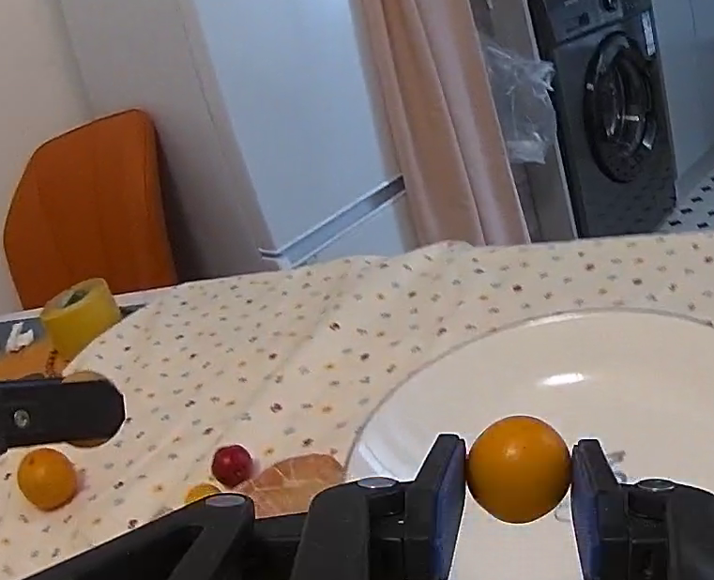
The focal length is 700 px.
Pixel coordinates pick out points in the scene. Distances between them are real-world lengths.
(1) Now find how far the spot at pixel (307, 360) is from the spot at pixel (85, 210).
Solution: roughly 0.98 m
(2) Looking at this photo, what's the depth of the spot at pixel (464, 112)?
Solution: roughly 1.35 m
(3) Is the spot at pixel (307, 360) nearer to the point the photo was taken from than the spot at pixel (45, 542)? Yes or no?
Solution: no
